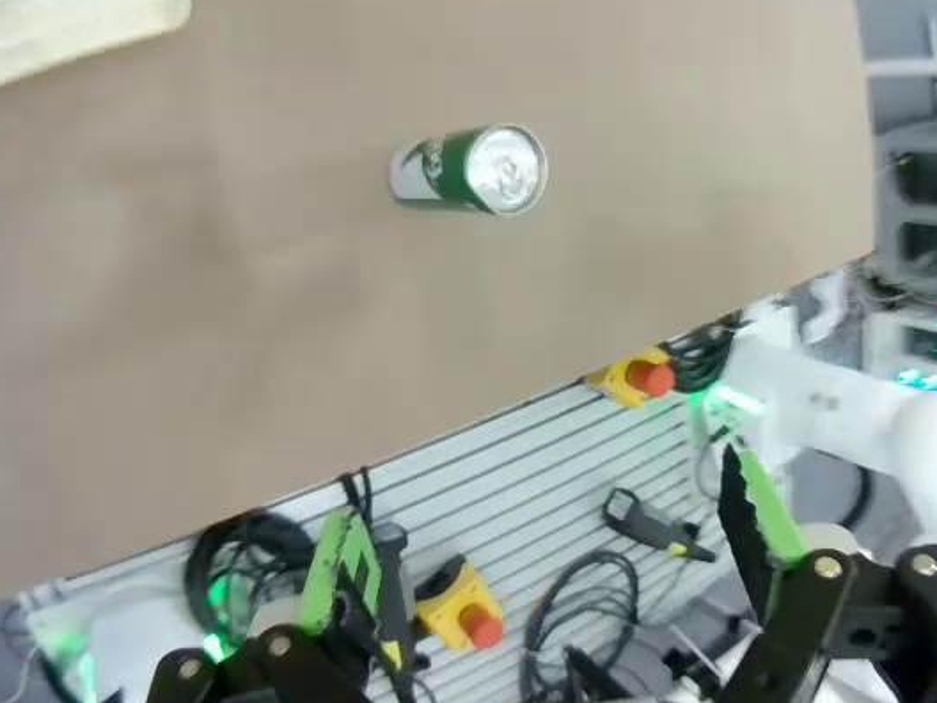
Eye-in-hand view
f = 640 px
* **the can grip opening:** 4.4 centimetres
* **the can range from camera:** 34.7 centimetres
